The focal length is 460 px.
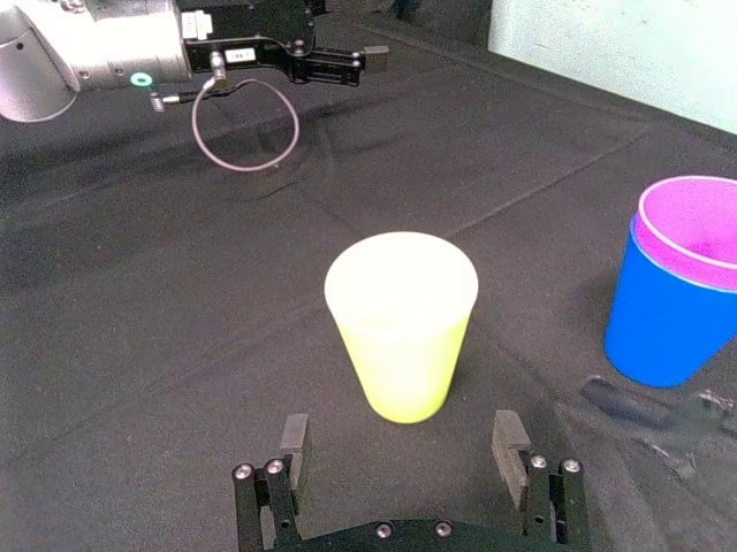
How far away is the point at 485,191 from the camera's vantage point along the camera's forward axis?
37.7 cm

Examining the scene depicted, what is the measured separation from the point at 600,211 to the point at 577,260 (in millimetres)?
64

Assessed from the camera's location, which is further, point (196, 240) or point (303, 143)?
point (303, 143)

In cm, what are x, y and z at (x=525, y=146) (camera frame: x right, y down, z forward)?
(14.3, -12.8, 42.3)

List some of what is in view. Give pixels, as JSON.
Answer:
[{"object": "yellow-green cup", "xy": [402, 328]}]

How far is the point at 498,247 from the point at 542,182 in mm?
96

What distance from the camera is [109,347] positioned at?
11.26 inches

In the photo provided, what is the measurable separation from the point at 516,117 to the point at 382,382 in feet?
1.223

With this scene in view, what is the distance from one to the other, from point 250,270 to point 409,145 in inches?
8.25

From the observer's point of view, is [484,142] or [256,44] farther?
[484,142]

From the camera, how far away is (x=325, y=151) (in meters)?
0.446

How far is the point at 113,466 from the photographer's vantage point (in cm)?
22.8

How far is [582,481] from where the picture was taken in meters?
0.145

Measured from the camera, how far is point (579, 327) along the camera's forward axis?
0.883 ft

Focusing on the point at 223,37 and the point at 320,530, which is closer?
the point at 320,530

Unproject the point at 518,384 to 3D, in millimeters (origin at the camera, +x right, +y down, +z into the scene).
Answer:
(79, 55, 245)

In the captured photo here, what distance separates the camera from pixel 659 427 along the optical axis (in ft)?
0.723

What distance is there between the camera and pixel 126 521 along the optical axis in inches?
8.22
